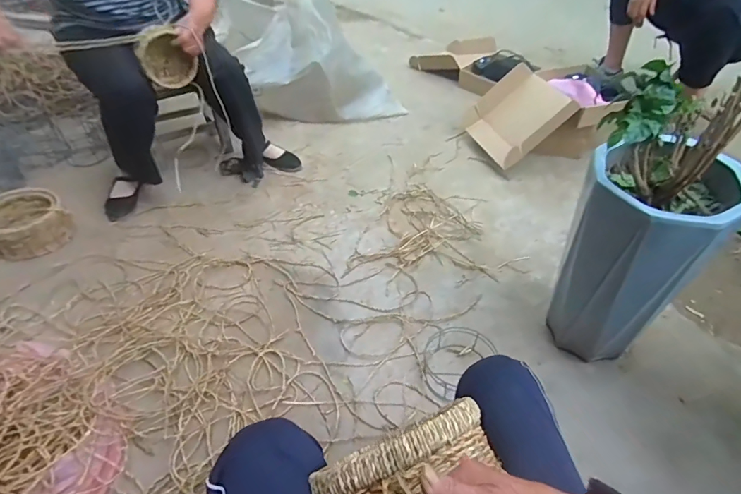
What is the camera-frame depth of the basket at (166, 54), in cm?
122.3
